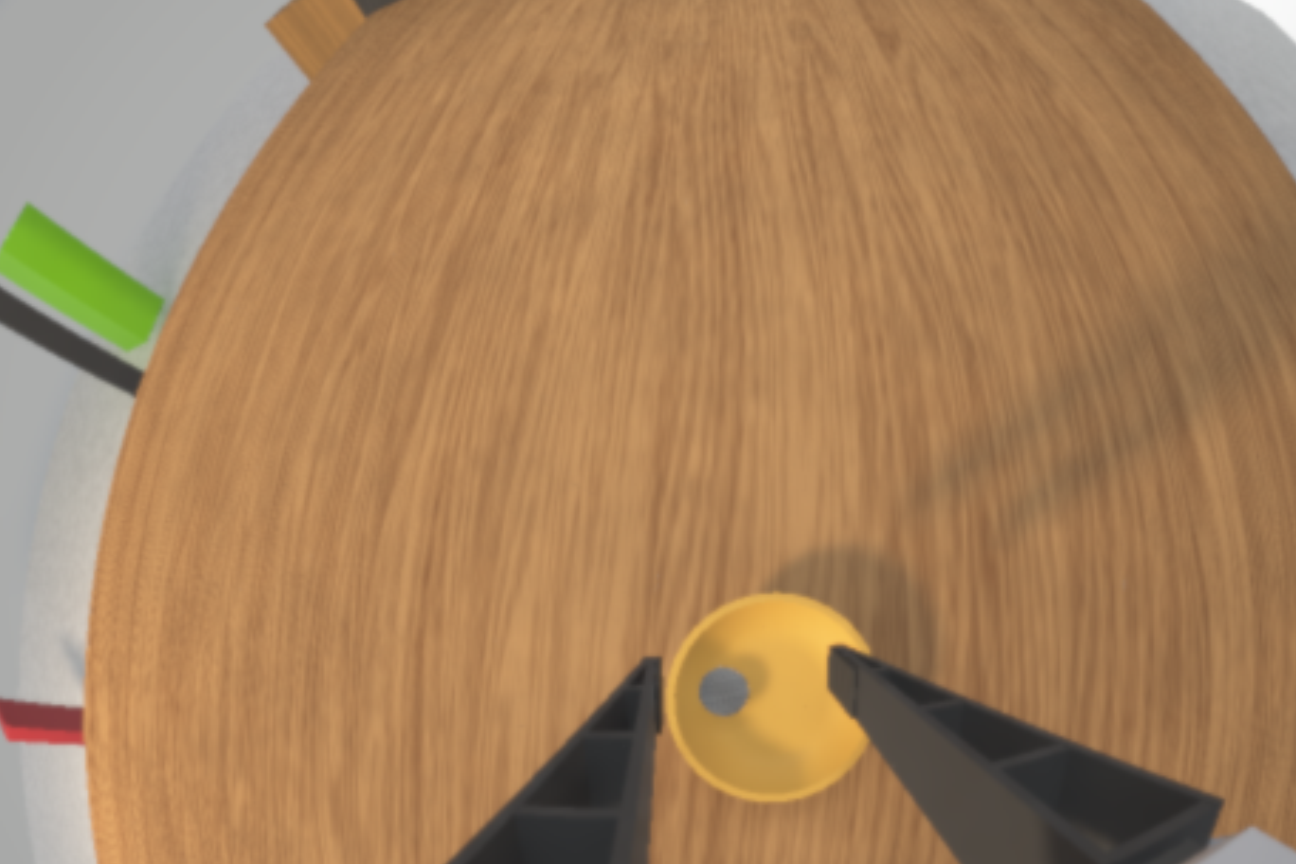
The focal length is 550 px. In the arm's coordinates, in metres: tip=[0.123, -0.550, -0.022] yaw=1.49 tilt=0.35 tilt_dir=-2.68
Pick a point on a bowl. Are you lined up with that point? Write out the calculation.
Bowl: at (780, 706)
Where the gripper would land: (753, 669)
Offset right in the picture ≈ 0.009 m
Offset up in the picture ≈ -0.015 m
Picture right, in the arm's axes = (cos(yaw), sin(yaw)) = (cos(1.49), sin(1.49)) = (0.081, 0.997)
Picture up, in the arm's axes = (-sin(yaw), cos(yaw)) = (-0.997, 0.081)
Move = offset right · picture right + offset up · picture up = 0.009 · (0.081, 0.997) + (-0.015) · (-0.997, 0.081) = (0.016, 0.008) m
Target = tip + move = (0.123, -0.550) + (0.016, 0.008) = (0.139, -0.542) m
Distance to move = √(0.016² + 0.008²) = 0.018 m
Lined up (within 0.02 m)? 0.018 < 0.02, so yes
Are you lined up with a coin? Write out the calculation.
Coin: at (723, 692)
Where the gripper would land: (753, 669)
Offset right in the picture ≈ -0.012 m
Offset up in the picture ≈ -0.008 m
Picture right, in the arm's axes = (cos(yaw), sin(yaw)) = (cos(1.49), sin(1.49)) = (0.081, 0.997)
Picture up, in the arm's axes = (-sin(yaw), cos(yaw)) = (-0.997, 0.081)
Move = offset right · picture right + offset up · picture up = -0.012 · (0.081, 0.997) + (-0.008) · (-0.997, 0.081) = (0.007, -0.013) m
Target = tip + move = (0.123, -0.550) + (0.007, -0.013) = (0.130, -0.563) m
Distance to move = √(0.007² + (-0.013)²) = 0.015 m
Lined up (within 0.02 m)? 0.015 < 0.02, so yes
